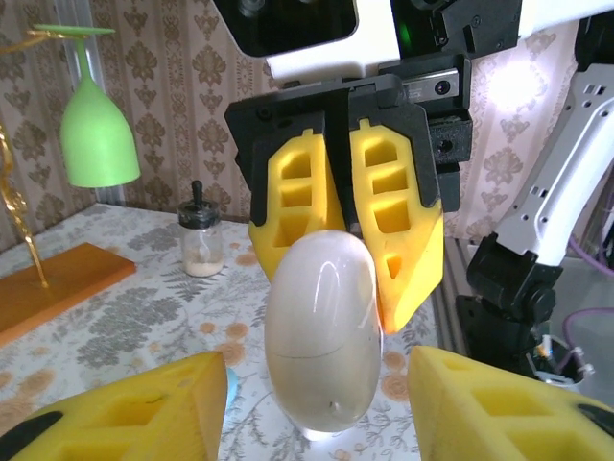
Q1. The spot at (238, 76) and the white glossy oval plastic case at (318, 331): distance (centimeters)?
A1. 70.9 cm

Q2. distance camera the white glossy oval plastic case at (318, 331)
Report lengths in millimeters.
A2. 79 mm

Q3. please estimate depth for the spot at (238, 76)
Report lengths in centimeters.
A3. 70.0 cm

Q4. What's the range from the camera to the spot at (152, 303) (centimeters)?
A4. 52.7 cm

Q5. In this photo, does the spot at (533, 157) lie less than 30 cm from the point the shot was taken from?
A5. No

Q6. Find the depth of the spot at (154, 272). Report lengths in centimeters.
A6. 59.7 cm

